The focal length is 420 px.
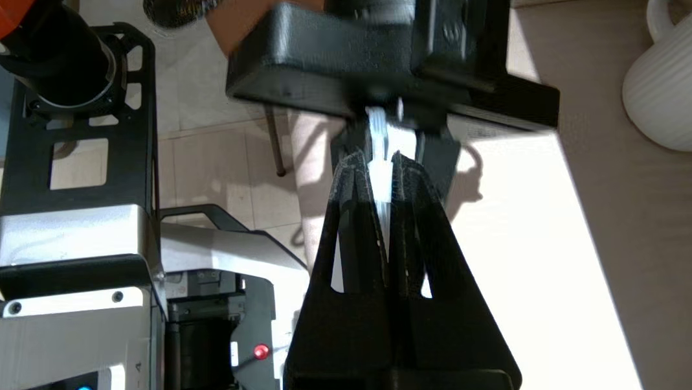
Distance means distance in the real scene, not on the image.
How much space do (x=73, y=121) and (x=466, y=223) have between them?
0.44 m

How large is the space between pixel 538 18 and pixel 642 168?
15.5 cm

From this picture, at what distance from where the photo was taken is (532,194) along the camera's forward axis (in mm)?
322

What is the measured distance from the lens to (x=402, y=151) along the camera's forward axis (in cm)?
13.1

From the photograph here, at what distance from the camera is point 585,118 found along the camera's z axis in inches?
13.33

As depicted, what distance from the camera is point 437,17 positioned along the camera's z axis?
11.0 centimetres

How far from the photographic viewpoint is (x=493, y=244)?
1.025ft

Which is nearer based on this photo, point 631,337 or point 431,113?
point 431,113

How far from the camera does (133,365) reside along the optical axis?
0.38 m

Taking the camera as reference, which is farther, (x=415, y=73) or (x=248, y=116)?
(x=248, y=116)

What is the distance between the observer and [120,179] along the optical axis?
44.6cm

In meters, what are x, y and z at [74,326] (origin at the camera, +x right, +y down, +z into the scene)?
(-0.192, 0.093, 0.295)

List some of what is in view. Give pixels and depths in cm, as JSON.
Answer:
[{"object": "bag", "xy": [380, 174], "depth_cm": 12.0}, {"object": "mug", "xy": [691, 97], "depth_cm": 27.9}]

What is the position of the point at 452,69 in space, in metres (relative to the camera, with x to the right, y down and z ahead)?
(0.029, -0.035, 0.113)

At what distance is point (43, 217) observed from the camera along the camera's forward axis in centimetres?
42.4

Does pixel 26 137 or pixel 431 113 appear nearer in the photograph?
pixel 431 113

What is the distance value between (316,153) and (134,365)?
10.28 inches

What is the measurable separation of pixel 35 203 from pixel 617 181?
54.9 centimetres
